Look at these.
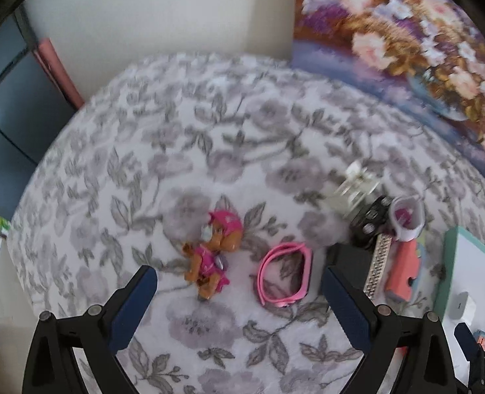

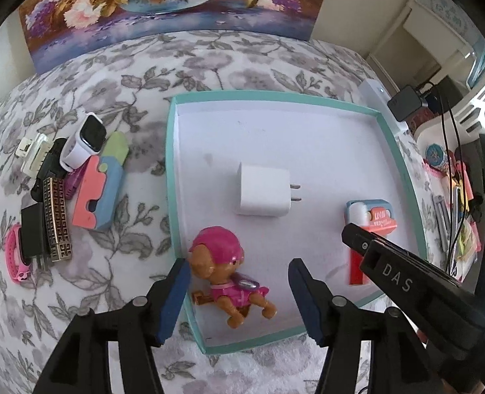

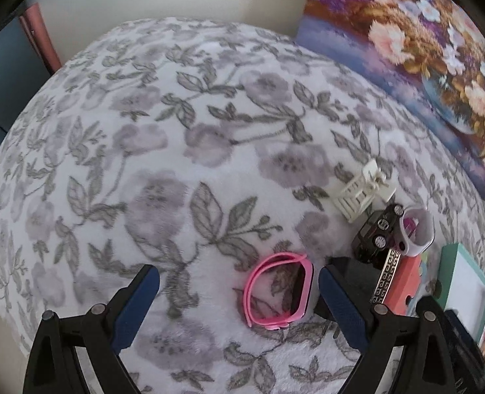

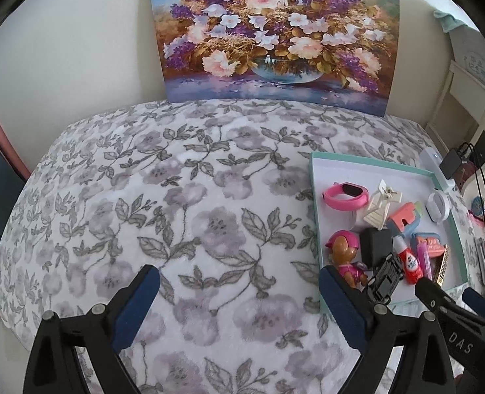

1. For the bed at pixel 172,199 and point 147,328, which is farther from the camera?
Probably the bed at pixel 172,199.
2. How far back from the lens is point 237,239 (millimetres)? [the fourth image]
Maybe 254 millimetres.
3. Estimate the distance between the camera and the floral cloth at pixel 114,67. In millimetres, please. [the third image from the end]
Estimated at 216 millimetres.
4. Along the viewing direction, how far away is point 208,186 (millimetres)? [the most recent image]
It's 308 millimetres away.
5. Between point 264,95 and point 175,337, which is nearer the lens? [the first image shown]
That's point 175,337.
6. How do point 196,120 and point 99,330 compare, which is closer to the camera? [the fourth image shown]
It looks like point 99,330 is nearer.
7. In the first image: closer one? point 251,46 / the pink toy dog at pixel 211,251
The closer one is the pink toy dog at pixel 211,251.
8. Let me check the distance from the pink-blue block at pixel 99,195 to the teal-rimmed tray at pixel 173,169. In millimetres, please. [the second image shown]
About 73 millimetres.
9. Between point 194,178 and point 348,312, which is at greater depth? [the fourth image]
I think point 194,178.
